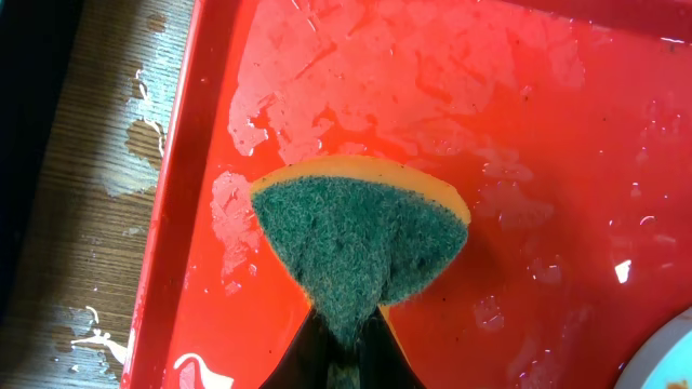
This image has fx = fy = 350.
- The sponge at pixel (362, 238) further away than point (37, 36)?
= no
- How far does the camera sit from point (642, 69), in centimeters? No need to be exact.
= 17
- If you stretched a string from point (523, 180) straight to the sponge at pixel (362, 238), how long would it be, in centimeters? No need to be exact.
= 12
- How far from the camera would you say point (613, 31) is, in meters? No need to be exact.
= 0.17
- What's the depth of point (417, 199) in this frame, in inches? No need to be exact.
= 3
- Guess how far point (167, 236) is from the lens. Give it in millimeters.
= 156
